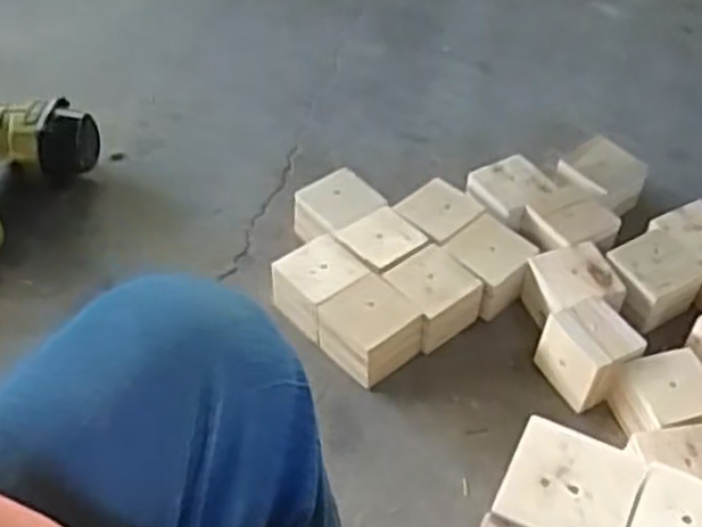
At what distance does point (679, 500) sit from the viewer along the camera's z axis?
1.991 feet

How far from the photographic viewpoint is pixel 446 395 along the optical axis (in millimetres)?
1048

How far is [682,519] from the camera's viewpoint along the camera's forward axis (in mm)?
597

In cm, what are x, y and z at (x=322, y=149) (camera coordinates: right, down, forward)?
(-4.5, -18.0, 140.7)

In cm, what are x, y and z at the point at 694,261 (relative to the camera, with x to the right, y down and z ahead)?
(44.3, -0.2, 111.4)

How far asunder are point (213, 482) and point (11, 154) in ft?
2.89

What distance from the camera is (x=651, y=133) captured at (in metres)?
1.47

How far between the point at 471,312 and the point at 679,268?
280 millimetres

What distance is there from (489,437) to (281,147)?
1.947 ft

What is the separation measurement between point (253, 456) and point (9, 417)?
0.408 ft

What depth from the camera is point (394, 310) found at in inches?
39.82

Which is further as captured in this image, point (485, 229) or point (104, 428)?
point (485, 229)

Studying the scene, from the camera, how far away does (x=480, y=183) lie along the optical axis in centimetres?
122.0

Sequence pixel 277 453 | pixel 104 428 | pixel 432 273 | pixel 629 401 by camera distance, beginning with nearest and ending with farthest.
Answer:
pixel 104 428 → pixel 277 453 → pixel 629 401 → pixel 432 273

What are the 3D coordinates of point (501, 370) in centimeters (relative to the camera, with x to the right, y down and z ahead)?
(18.8, 13.4, 107.4)

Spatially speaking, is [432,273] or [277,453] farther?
[432,273]

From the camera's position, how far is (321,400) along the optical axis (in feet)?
3.34

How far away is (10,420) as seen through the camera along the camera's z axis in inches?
16.97

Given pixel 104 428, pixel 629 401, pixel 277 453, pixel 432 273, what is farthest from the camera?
pixel 432 273

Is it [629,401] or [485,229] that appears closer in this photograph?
[629,401]

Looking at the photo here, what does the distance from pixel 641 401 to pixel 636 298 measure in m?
0.15

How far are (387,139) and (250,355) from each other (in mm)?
997

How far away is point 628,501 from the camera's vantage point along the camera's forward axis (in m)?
0.61
